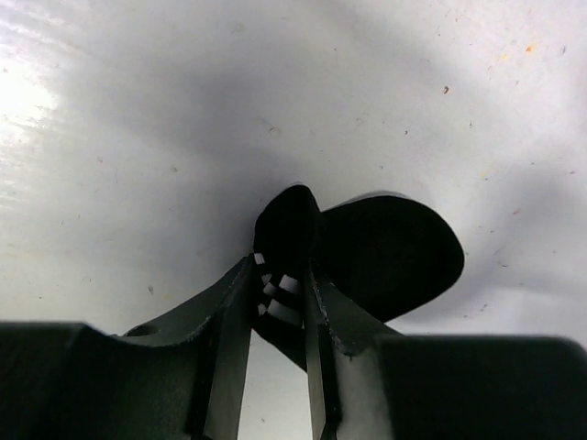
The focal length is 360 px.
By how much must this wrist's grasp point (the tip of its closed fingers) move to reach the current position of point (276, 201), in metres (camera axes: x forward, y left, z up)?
(-0.008, 0.000, 0.026)

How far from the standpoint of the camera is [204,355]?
68mm

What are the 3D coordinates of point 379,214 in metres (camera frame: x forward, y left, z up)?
(0.158, -0.038, 0.003)

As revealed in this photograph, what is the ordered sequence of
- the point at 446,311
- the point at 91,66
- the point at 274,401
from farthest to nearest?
the point at 446,311 > the point at 274,401 > the point at 91,66

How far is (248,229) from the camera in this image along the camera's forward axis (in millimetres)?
144

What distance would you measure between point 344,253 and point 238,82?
0.277ft

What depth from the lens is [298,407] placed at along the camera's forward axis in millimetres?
227

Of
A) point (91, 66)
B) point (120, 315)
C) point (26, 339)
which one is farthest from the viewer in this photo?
point (120, 315)

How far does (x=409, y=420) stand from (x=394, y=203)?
0.453 ft

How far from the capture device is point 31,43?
0.090 m

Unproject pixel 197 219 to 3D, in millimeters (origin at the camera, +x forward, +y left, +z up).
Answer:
(133, 35, 1)

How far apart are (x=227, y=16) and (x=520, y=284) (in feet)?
0.851

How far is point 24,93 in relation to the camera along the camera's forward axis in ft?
0.311

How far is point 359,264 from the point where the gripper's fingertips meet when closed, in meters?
0.040

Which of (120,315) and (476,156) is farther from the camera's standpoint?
(476,156)

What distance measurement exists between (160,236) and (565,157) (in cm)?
21.6

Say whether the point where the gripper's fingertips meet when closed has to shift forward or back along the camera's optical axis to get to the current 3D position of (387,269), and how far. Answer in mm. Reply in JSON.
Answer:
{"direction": "forward", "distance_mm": 22}

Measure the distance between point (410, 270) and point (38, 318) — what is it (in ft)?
0.519

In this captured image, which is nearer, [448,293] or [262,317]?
[262,317]

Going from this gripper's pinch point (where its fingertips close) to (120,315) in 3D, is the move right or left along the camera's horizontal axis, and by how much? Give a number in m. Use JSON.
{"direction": "left", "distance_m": 0.062}

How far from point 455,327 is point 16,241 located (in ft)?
0.834

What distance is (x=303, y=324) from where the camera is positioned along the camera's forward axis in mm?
151

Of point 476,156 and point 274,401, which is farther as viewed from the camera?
point 274,401

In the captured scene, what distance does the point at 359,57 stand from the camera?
0.125 metres

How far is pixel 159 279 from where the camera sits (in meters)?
0.140

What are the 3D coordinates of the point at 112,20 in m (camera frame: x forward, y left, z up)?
(0.094, 0.048, 0.054)

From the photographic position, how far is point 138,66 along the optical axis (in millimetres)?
102
